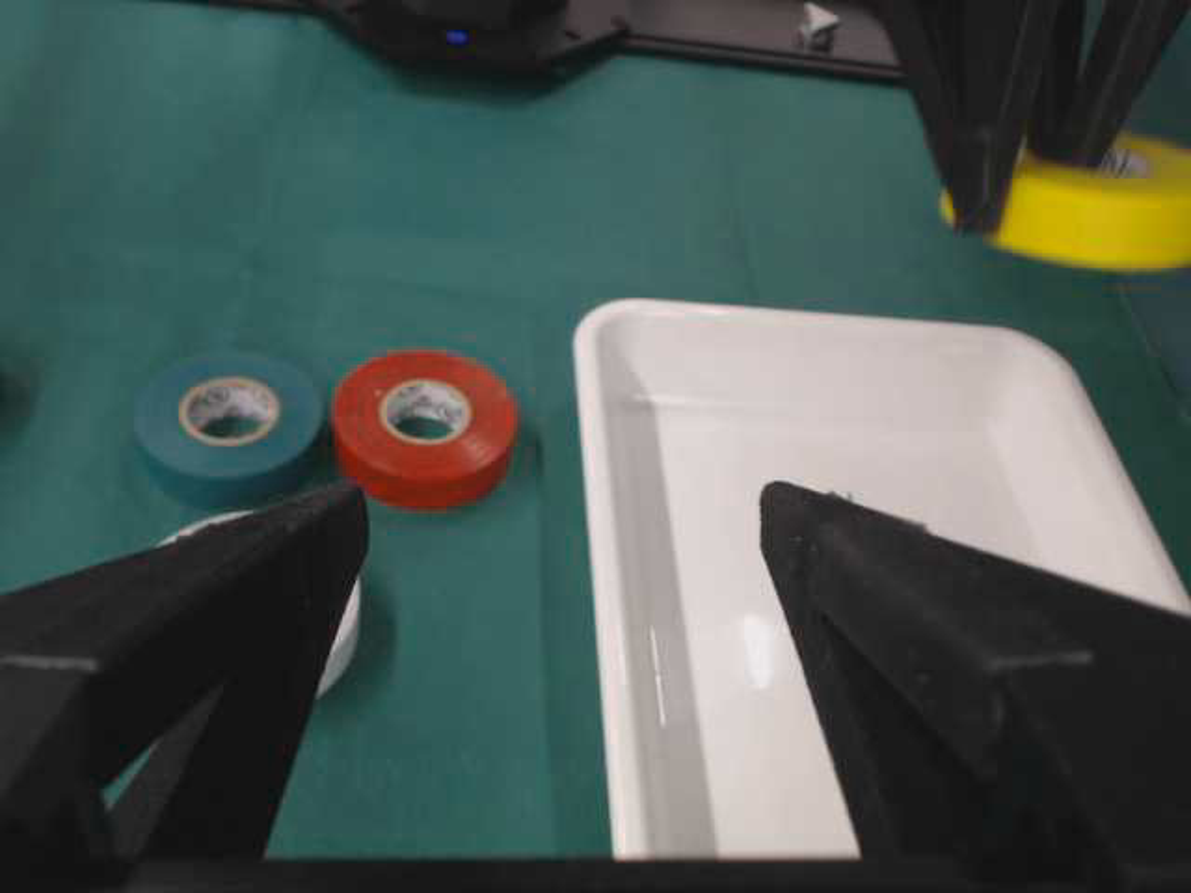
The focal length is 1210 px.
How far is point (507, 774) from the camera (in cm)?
39.2
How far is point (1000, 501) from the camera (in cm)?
51.7
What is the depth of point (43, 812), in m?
0.080
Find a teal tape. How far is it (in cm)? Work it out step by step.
Position in the image: (229, 423)
Endpoints: (134, 429), (321, 429)
Size in pixels = 321 - 134 = 187 px
Actual size ≈ 6.7 cm
Distance = focal length · actual size / size in pixels = 1210 · 6.7 / 187 = 43.4 cm
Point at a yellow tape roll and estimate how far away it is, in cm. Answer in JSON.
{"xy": [1069, 214], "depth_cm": 28.3}
